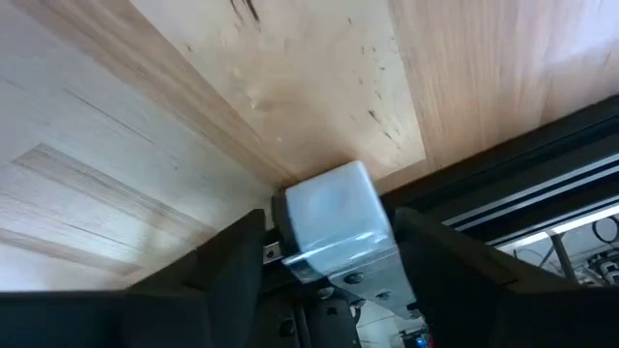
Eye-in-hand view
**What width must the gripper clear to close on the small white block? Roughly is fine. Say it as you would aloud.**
twenty-seven millimetres

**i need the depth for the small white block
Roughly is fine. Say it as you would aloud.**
ninety-four millimetres

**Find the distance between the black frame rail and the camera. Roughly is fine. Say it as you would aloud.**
one hundred thirteen millimetres

